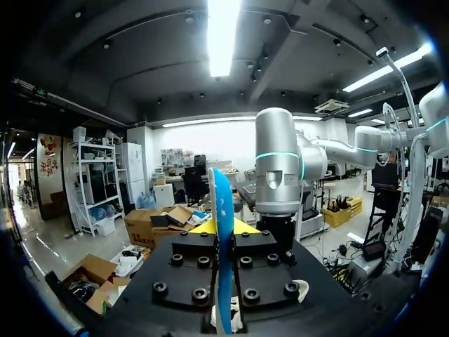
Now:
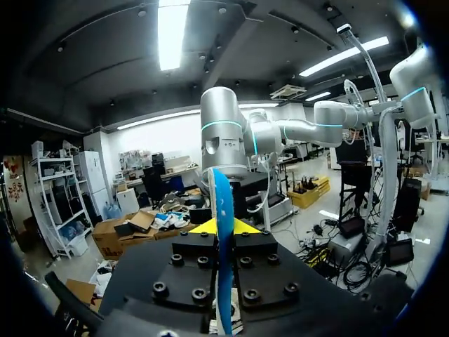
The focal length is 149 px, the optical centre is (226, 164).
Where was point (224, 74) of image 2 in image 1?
[271, 84]
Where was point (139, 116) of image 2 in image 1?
[185, 117]
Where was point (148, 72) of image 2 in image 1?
[196, 76]
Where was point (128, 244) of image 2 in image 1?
[160, 234]
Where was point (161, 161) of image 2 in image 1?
[203, 162]
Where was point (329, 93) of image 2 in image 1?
[370, 110]
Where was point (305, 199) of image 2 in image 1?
[337, 217]
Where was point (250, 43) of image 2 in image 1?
[296, 55]
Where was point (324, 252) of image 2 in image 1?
[343, 272]
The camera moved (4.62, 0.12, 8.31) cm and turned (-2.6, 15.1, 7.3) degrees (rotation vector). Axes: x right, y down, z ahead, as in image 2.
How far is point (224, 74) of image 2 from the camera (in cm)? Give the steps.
Same point in image 1: (271, 84)
Lens distortion: too large to triangulate
Depth by eye ≈ 386.0 cm
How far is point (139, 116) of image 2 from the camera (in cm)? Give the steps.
Same point in image 1: (185, 117)
Lens distortion: too large to triangulate
Depth by eye ≈ 385.4 cm
